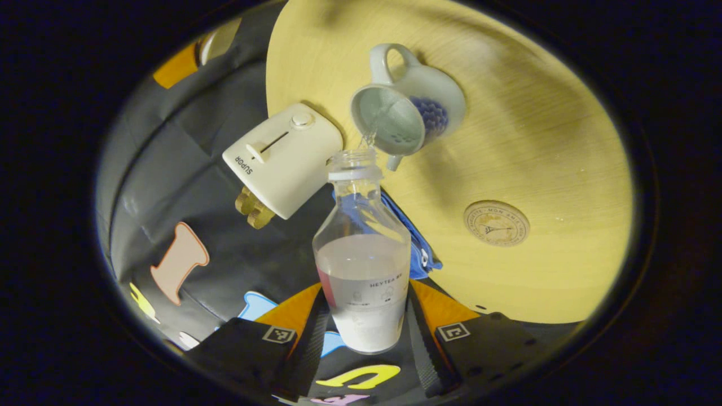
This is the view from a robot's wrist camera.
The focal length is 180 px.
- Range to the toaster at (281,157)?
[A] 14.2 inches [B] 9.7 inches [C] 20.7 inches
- [B] 9.7 inches
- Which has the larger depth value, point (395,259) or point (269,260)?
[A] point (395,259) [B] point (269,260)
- [B] point (269,260)
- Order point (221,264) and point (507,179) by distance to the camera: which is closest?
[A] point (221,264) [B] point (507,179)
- [B] point (507,179)
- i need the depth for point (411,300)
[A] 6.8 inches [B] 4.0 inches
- [B] 4.0 inches
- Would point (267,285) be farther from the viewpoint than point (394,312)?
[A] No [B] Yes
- [B] Yes
